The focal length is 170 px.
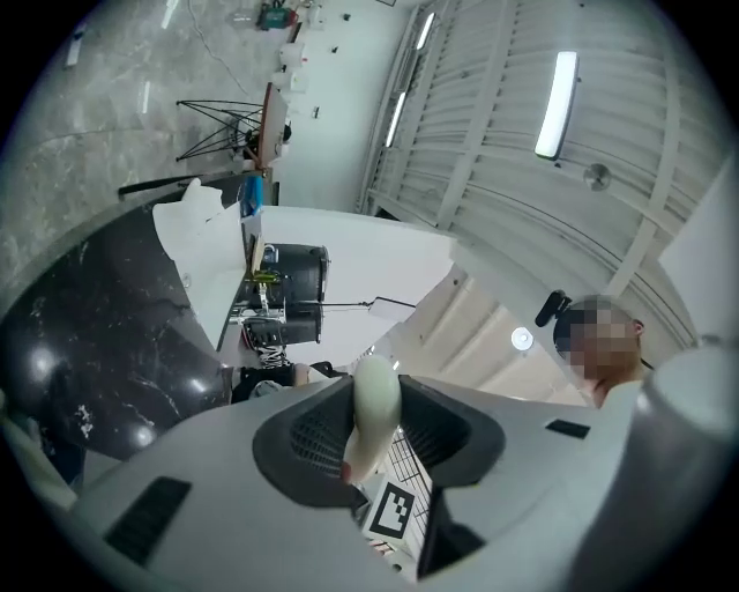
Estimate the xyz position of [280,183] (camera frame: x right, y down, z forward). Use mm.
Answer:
(-2210, -2684, 3527)

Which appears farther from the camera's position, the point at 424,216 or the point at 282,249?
the point at 424,216

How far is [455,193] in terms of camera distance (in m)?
1.880

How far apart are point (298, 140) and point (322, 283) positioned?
3728 mm

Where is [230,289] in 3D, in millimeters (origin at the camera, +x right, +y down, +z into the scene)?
(-489, -15, 509)

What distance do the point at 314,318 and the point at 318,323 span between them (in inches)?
3.25

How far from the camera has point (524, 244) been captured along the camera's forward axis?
1294 millimetres

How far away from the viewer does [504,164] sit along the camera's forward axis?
133.5cm

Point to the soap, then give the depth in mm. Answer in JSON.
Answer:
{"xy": [375, 398], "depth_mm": 94}

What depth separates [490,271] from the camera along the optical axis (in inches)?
56.99

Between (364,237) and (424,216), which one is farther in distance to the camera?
(424,216)

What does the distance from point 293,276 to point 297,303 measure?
0.313m

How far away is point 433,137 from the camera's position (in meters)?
2.213

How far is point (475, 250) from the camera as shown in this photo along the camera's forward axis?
1673 millimetres

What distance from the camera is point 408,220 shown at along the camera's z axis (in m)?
2.668

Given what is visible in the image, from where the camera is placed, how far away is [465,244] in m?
1.770

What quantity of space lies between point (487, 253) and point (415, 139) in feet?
9.054
